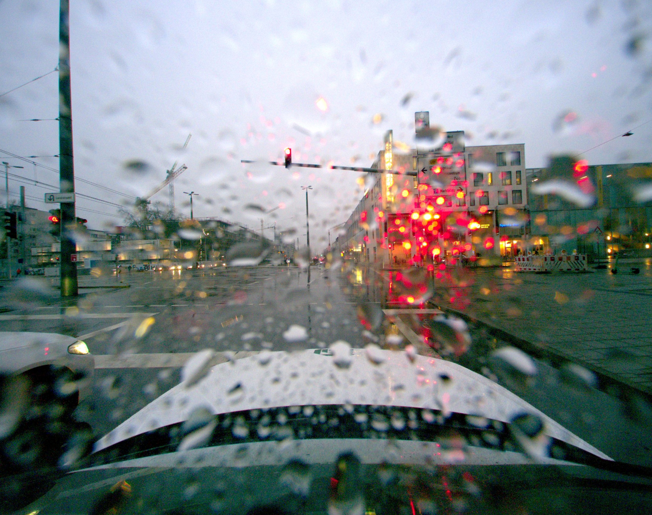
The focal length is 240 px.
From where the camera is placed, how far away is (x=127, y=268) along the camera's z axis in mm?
52624

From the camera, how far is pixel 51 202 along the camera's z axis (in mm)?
9980

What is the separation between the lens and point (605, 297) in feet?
22.7

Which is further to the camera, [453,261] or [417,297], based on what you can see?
[453,261]

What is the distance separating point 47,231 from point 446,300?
1554 centimetres

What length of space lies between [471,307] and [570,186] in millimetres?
60573

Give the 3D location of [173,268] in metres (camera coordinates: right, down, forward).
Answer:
(-34.95, 2.69, 54.36)

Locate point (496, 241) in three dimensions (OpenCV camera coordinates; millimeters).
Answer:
(30246, -2699, 44497)

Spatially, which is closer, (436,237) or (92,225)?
(92,225)

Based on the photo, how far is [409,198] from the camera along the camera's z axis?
35.5 ft

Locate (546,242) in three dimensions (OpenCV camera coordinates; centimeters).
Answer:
(1337, -82, 1513)

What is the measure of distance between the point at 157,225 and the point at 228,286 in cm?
7815

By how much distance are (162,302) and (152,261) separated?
7226 cm

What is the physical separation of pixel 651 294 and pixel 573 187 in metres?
57.1

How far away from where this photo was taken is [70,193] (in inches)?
394

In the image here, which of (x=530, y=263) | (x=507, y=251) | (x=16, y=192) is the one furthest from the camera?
(x=507, y=251)

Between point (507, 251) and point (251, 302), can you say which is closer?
point (251, 302)

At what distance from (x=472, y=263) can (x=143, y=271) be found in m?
75.3

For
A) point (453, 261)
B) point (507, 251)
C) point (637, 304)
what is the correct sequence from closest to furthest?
point (637, 304)
point (453, 261)
point (507, 251)

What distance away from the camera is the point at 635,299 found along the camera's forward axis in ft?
21.4

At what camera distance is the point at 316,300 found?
8278 millimetres

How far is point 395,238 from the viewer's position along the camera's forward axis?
48.3 meters

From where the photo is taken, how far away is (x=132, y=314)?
668 cm
